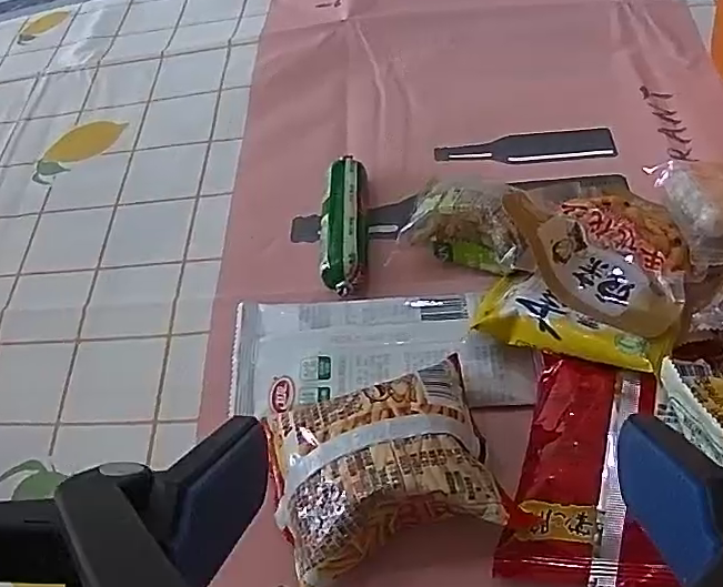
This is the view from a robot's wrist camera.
Can you tell how far the surface at (324,574) is from the camera, in millimetres? Number only.
287
Find a red packet. Give the pixel, then the depth in millimetres. If something is missing from the image, reply "absent".
(578,471), 296 millimetres
Find a green sausage stick and give the pixel. If something is missing from the image, reply "absent".
(344,240)
